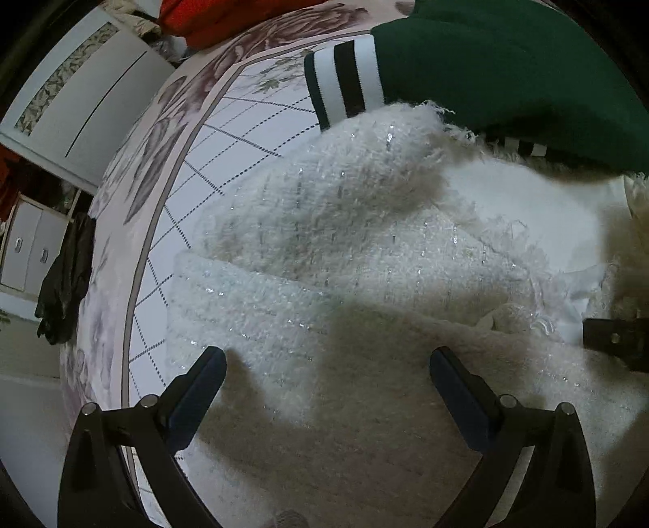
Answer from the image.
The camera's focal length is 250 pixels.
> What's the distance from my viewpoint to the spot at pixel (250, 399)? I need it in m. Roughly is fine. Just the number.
0.12
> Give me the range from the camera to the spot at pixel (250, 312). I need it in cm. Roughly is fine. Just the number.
12
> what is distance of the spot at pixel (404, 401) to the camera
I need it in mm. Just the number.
100
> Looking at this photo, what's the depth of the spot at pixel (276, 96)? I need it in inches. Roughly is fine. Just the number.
10
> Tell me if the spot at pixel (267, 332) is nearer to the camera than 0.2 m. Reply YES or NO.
YES.
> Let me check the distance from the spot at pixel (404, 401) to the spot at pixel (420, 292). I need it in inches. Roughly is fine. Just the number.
2
